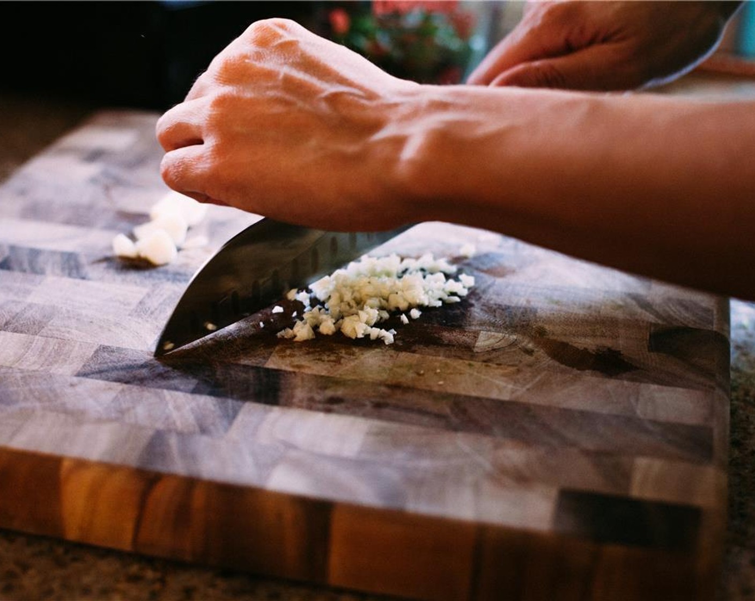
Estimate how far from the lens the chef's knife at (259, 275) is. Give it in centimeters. About 52.8 cm from the camera.
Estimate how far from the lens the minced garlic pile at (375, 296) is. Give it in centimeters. About 53.8 cm from the camera.
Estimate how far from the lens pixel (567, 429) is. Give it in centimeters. About 46.2 cm from the camera.
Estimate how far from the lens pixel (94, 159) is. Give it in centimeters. About 69.0 cm from the camera.
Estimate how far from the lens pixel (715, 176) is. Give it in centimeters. About 42.1 cm from the camera.
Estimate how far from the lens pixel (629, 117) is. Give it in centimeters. About 43.5 cm from the camera.
